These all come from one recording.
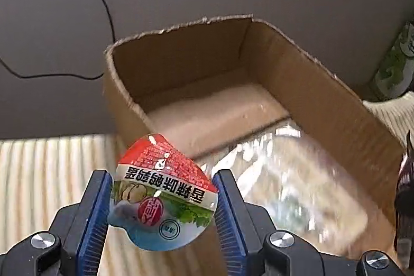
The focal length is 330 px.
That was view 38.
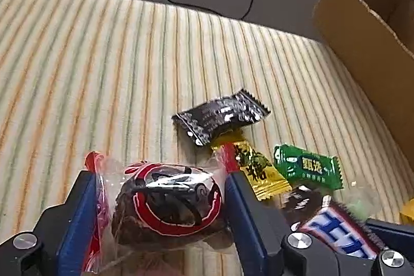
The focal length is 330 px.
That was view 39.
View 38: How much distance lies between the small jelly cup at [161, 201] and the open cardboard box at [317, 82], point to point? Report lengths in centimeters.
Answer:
22.4
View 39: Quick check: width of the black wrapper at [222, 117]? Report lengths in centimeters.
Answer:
2.2
